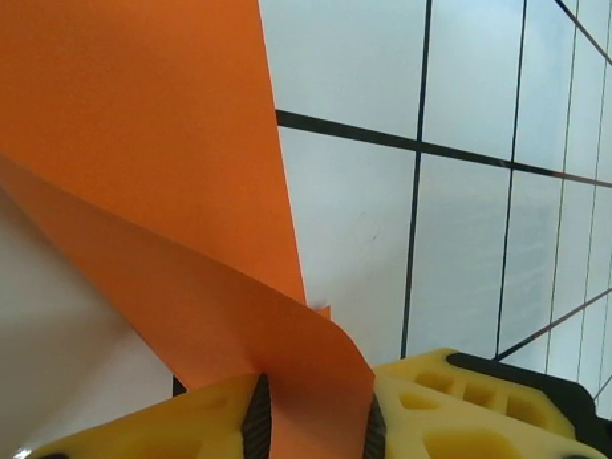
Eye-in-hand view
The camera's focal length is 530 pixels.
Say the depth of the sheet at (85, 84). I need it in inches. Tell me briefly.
Seen from the camera, the sheet at (85, 84) lies at a depth of 3.6 in.

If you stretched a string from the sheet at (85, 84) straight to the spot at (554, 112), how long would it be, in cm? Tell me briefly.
A string stretched from the sheet at (85, 84) to the spot at (554, 112) would measure 29.4 cm.

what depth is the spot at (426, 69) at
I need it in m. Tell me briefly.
The spot at (426, 69) is at a depth of 0.187 m.

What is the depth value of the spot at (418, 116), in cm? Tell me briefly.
The spot at (418, 116) sits 18.5 cm from the camera.

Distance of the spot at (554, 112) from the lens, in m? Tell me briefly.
The distance from the camera to the spot at (554, 112) is 0.312 m.

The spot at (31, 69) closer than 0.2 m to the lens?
Yes.

